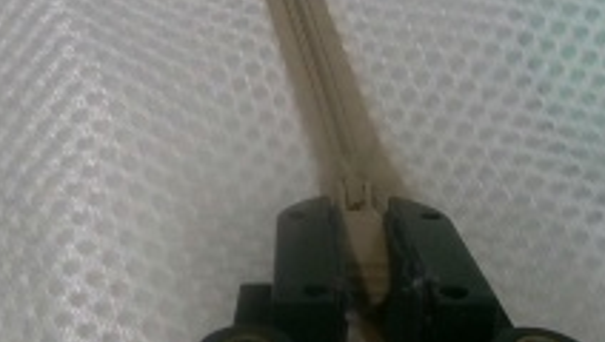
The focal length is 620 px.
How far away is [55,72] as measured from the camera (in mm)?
133

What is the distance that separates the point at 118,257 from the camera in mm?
123

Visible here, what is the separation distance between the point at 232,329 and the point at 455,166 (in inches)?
2.87

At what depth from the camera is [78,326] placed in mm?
118

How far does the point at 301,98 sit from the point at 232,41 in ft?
0.072

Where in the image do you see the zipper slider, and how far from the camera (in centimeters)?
(361, 192), 10.6 centimeters

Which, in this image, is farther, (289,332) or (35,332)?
(35,332)

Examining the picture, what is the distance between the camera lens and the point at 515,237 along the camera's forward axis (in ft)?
0.411

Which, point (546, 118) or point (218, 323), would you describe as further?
point (546, 118)

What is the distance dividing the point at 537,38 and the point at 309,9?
5.0 cm

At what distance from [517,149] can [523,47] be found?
0.023 m

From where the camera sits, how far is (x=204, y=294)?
0.112m

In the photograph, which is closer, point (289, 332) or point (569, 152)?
point (289, 332)

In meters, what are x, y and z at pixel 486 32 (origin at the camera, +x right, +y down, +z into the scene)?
(0.040, -0.030, 0.138)

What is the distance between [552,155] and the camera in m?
0.130

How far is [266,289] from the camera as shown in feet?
0.280

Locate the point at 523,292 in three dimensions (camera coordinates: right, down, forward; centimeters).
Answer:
(4.0, 2.2, 11.2)

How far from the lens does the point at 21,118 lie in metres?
0.131
